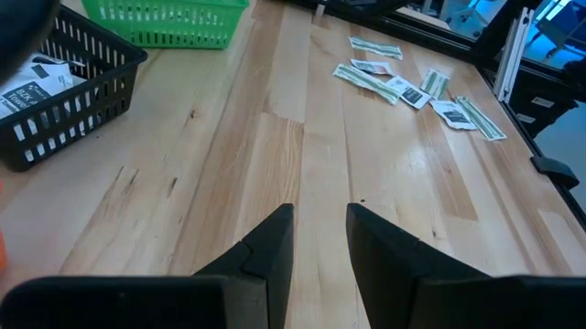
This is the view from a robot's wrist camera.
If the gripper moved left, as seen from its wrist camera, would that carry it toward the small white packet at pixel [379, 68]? no
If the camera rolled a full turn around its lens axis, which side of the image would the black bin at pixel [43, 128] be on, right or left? left
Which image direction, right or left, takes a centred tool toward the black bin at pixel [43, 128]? left
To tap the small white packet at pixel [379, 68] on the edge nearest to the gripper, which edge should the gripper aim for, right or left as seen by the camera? left
